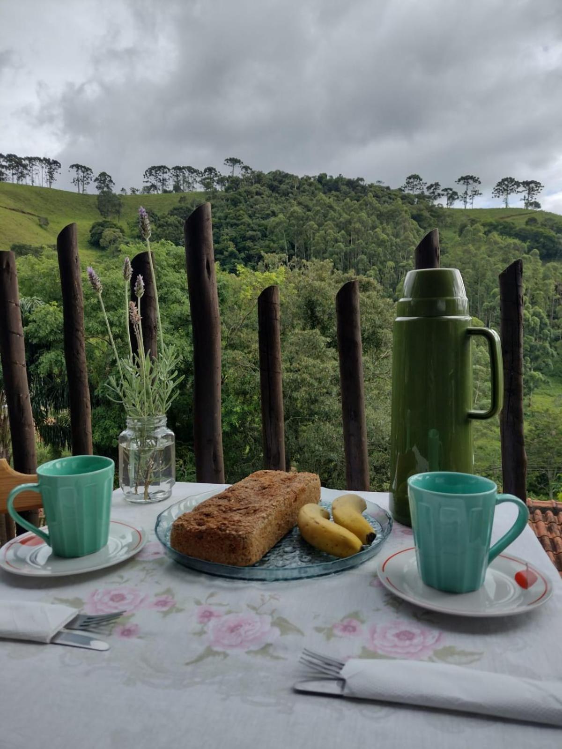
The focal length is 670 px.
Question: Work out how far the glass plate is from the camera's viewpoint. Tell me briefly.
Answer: The depth is 687 mm.

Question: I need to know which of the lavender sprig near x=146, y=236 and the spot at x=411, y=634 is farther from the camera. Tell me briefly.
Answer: Looks like the lavender sprig near x=146, y=236.

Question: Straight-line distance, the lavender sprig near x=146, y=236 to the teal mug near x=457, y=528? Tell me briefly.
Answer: Roughly 565 mm in a straight line.

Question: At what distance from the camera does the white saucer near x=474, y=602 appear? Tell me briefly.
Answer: The camera is 583 mm from the white saucer near x=474, y=602.

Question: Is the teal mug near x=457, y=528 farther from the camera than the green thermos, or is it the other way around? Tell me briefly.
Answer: Farther: the green thermos

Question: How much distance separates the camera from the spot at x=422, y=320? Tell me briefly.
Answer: About 785 mm from the camera.

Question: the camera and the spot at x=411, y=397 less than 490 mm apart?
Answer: Nope

